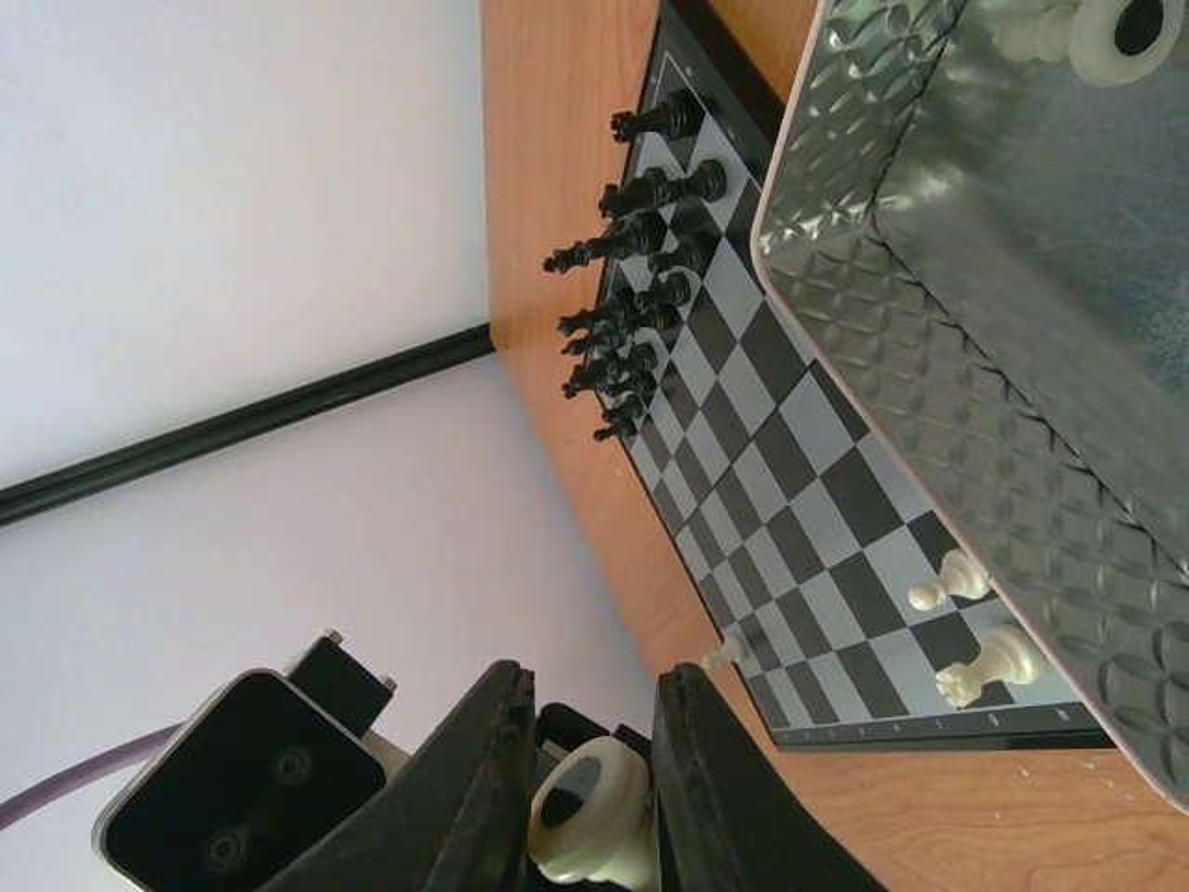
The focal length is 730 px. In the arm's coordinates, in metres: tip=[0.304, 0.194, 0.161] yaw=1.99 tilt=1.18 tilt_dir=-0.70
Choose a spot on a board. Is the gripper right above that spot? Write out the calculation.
Board: pixel (799, 524)
Spot straight below the gripper: right of the image
Gap right in the image ~ -0.084 m
Gap up in the image ~ -0.169 m
Image right, in the arm's axes = (cos(yaw), sin(yaw)) = (cos(1.99), sin(1.99)) = (-0.407, 0.913)
Image up, in the arm's axes = (-sin(yaw), cos(yaw)) = (-0.913, -0.407)
Move = gap right * image right + gap up * image up = -0.084 * (-0.407, 0.913) + (-0.169) * (-0.913, -0.407) = (0.188, -0.008) m
Goal = tip + move = (0.304, 0.194) + (0.188, -0.008) = (0.492, 0.186) m
Distance to move = sqrt(0.188**2 + (-0.008)**2) = 0.188 m
Lined up (within 0.02 m)? 0.188 >= 0.02, so no
